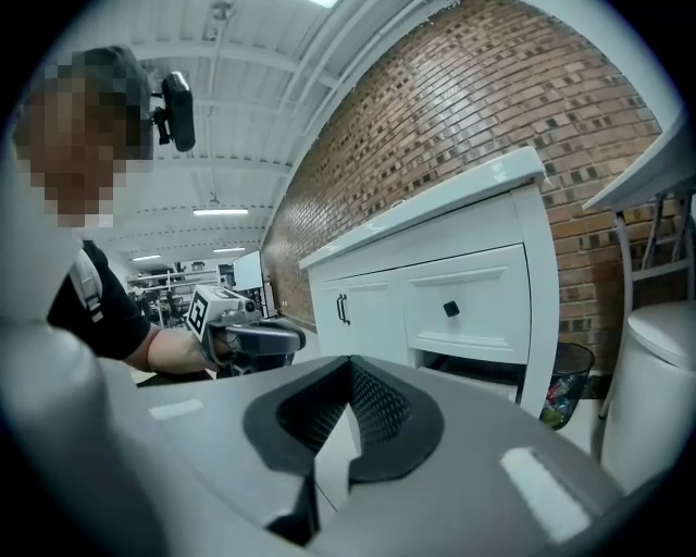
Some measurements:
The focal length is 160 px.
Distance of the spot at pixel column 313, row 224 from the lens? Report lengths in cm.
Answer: About 180.0cm.
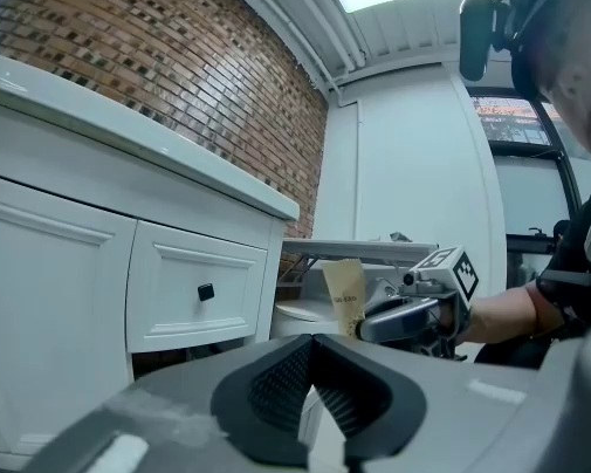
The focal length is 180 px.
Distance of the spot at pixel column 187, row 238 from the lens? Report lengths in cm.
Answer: About 29.2cm.
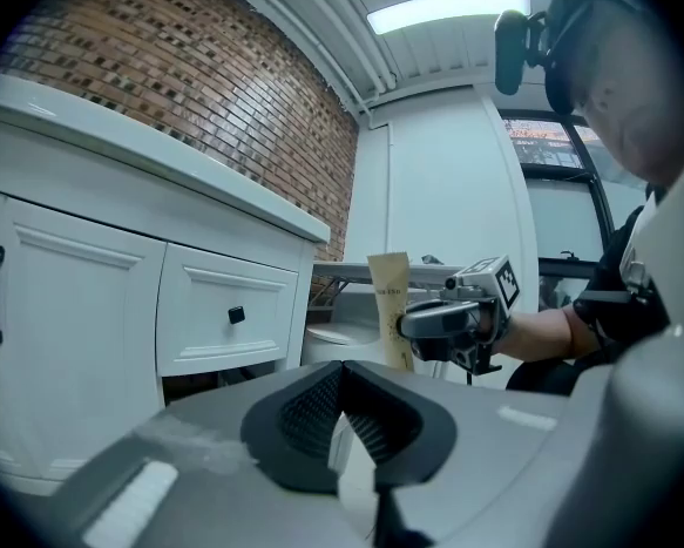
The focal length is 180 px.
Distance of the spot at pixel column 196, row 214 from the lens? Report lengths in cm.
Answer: About 23.2cm.
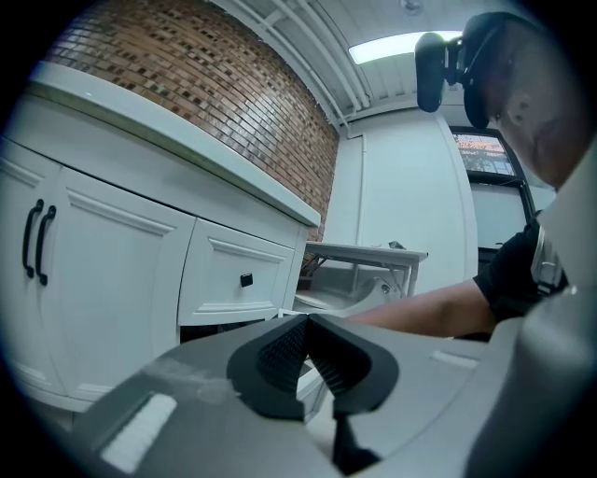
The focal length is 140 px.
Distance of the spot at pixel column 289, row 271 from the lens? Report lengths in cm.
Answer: About 43.1cm.
